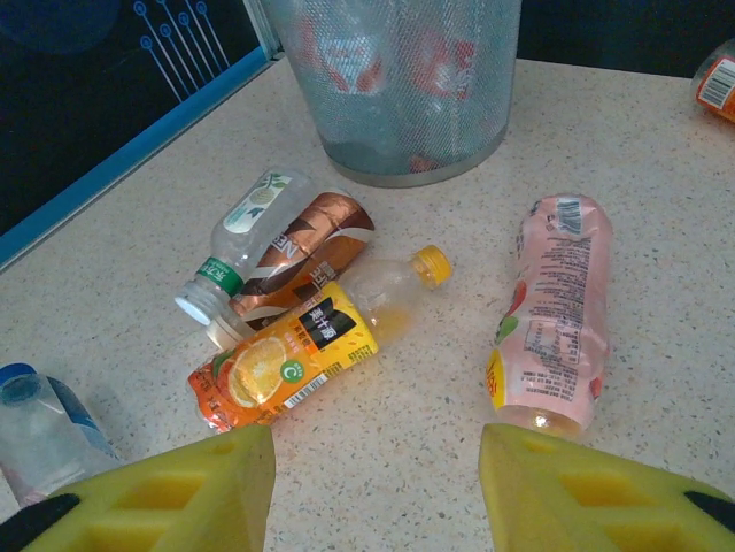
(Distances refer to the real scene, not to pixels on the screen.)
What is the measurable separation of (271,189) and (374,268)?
0.472 ft

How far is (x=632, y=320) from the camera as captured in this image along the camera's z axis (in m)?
0.323

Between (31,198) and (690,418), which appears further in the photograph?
(31,198)

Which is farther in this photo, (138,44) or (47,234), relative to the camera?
(138,44)

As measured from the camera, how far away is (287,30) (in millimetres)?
382

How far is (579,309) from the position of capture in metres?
0.270

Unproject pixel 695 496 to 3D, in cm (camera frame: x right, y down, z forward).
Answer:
(4.5, 3.0, 6.2)

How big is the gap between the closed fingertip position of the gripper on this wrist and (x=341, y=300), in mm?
221

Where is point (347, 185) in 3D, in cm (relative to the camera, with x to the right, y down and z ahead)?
(-2.4, -10.3, 49.0)

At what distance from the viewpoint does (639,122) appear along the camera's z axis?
1.483ft

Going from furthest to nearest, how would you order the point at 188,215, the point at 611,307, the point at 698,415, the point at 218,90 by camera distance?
the point at 218,90 > the point at 188,215 > the point at 611,307 > the point at 698,415

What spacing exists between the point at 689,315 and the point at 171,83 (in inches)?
29.33

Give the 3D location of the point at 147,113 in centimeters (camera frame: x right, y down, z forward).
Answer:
(-34.4, -26.0, 69.3)

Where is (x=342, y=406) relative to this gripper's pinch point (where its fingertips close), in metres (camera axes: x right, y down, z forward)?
(-0.021, 0.058, 0.237)

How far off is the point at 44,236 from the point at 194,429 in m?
0.423

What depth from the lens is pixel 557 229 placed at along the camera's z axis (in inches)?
12.23

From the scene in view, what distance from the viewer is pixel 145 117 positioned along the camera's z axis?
69.2 centimetres

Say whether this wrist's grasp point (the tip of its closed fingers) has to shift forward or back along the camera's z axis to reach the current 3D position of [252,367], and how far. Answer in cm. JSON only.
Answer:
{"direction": "forward", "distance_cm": 20.6}

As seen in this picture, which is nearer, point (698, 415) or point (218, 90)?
point (698, 415)

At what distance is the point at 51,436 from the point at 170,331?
0.396ft

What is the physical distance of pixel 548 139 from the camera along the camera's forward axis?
0.466m

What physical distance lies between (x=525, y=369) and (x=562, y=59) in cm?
45.9

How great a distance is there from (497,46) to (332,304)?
26.1 cm

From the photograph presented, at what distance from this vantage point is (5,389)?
35.9 cm

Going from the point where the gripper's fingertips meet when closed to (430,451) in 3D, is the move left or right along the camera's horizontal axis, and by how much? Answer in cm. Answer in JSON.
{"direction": "right", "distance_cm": 3.9}

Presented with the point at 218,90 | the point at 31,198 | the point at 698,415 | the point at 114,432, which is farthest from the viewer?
the point at 218,90

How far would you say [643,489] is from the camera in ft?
0.210
